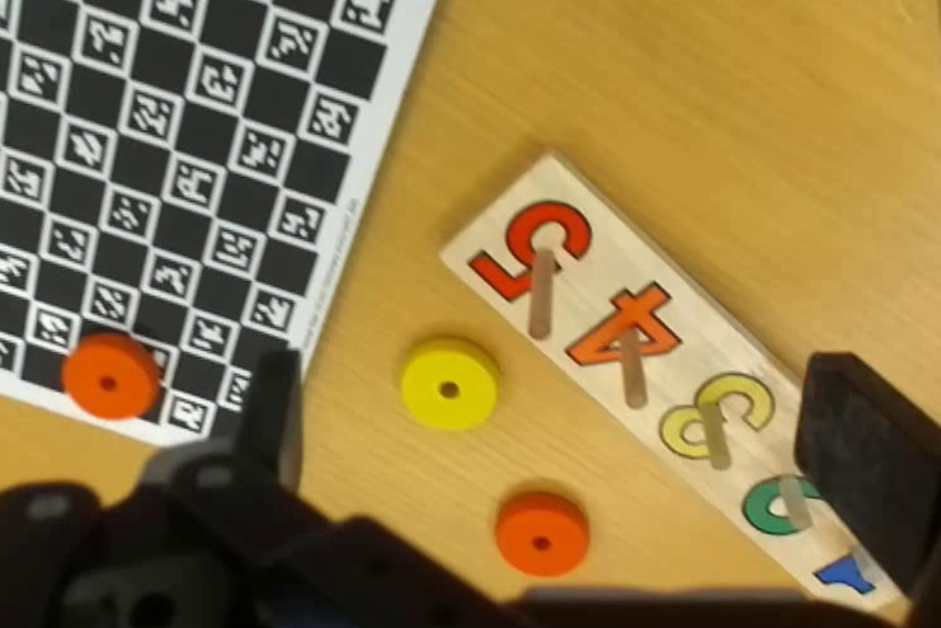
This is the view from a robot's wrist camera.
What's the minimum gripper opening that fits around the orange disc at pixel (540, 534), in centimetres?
About 3.7 centimetres, judging by the image.
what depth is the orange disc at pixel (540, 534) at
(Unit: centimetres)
Estimated at 36.7 centimetres.
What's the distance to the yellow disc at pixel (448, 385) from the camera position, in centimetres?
35.3 centimetres from the camera.
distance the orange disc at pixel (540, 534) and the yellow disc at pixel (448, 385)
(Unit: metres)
Straight line: 0.073 metres.
